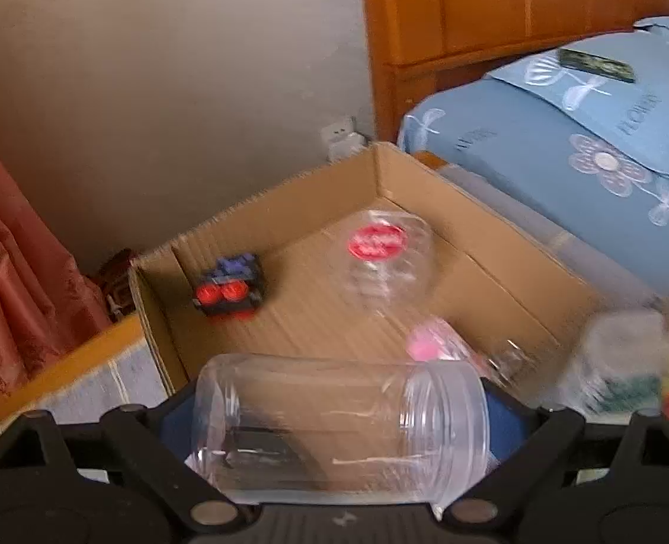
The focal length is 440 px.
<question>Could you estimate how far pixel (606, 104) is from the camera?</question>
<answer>Roughly 63.7 centimeters from the viewpoint.</answer>
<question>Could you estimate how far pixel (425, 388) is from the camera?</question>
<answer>Roughly 12.7 centimeters from the viewpoint.</answer>
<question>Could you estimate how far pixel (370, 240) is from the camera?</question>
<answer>Roughly 33.3 centimeters from the viewpoint.</answer>
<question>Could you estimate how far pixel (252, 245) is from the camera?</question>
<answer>Roughly 38.4 centimeters from the viewpoint.</answer>
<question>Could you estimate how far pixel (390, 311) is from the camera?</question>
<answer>Roughly 33.1 centimeters from the viewpoint.</answer>
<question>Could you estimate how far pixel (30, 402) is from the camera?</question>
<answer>Roughly 32.6 centimeters from the viewpoint.</answer>
